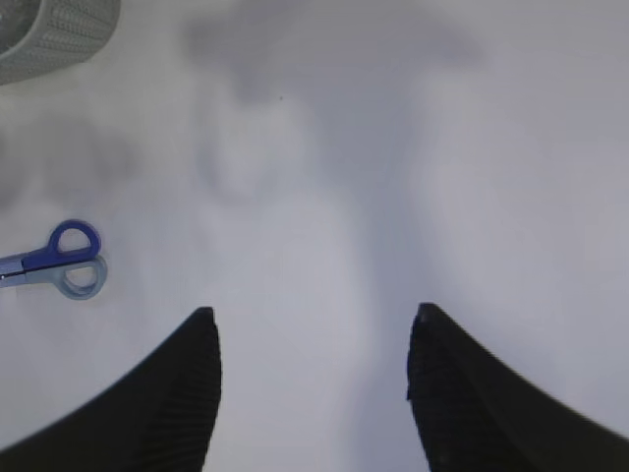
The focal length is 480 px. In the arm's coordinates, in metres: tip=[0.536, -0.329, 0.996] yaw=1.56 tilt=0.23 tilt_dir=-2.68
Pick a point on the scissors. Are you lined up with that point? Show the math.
Scissors: pixel (49, 265)
Spot straight below the gripper: (337, 190)
Gap right in the picture ~ -0.190 m
Gap up in the picture ~ -0.050 m
Picture right, in the arm's axes = (cos(yaw), sin(yaw)) = (cos(1.56), sin(1.56)) = (0.011, 1.000)
Picture up, in the arm's axes = (-sin(yaw), cos(yaw)) = (-1.000, 0.011)
Move = gap right * picture right + gap up * picture up = -0.190 * (0.011, 1.000) + (-0.050) * (-1.000, 0.011) = (0.048, -0.191) m
Goal = tip + move = (0.536, -0.329) + (0.048, -0.191) = (0.584, -0.520) m
Distance to move = sqrt(0.048**2 + (-0.191)**2) = 0.197 m
Lined up (within 0.02 m)? 0.197 >= 0.02, so no
